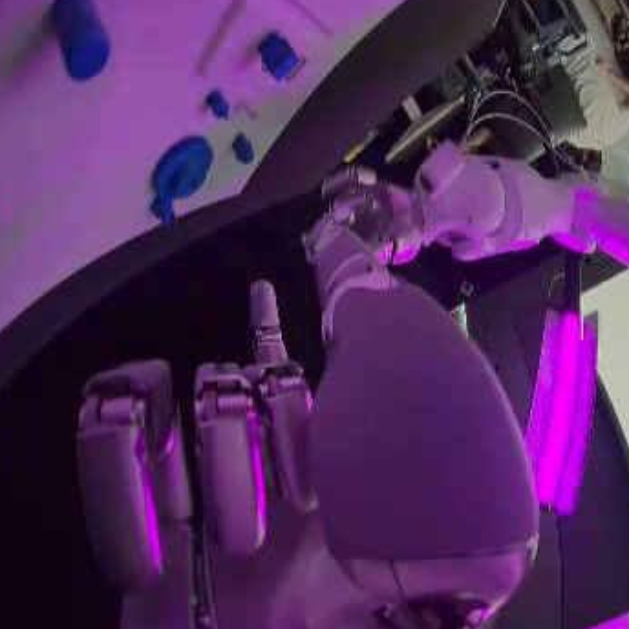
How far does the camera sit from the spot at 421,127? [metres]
1.31 m
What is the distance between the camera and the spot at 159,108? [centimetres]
13 cm
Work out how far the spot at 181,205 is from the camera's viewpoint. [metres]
0.26 m
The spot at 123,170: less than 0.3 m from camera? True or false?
true
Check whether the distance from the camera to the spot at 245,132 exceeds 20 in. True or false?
false
